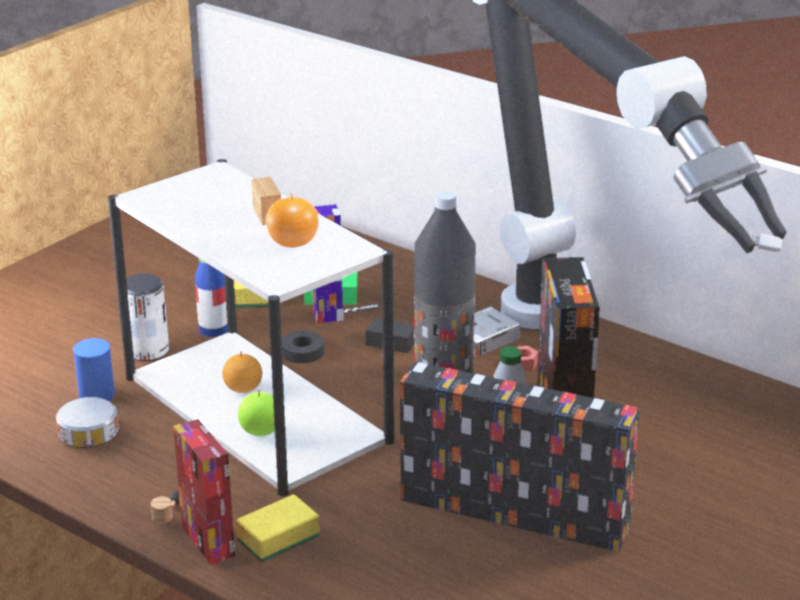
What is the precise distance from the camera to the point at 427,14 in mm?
6016

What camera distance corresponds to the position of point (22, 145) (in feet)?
8.95

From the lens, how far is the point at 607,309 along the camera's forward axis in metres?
2.68

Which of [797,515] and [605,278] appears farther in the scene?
[605,278]

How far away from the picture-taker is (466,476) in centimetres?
213.8

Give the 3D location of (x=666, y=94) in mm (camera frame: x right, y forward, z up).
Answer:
(352, 2165, 271)

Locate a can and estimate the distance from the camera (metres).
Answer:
[87, 422], 2.305 metres

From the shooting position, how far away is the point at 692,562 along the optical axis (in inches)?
82.04

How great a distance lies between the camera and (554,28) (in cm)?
232.9

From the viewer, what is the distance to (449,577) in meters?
2.06

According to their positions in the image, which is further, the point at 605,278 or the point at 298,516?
the point at 605,278

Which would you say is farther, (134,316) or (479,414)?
(134,316)

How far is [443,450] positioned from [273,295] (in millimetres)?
302

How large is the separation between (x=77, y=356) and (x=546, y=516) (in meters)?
0.73

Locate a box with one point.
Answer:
(204, 491)

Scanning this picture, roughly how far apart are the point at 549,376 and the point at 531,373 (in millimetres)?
164

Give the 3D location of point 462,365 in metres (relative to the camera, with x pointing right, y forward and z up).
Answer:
(0.092, 2.402, -0.096)

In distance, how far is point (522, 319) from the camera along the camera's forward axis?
8.476 feet

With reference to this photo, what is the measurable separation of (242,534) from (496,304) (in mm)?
724
